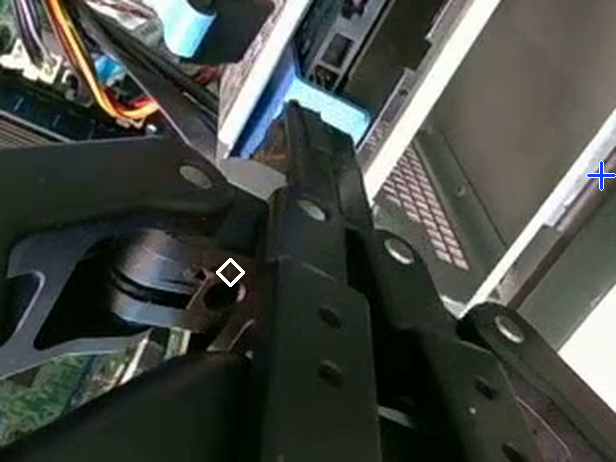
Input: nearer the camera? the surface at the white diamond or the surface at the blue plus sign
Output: The surface at the white diamond
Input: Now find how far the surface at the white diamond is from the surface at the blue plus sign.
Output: Around 0.118 meters
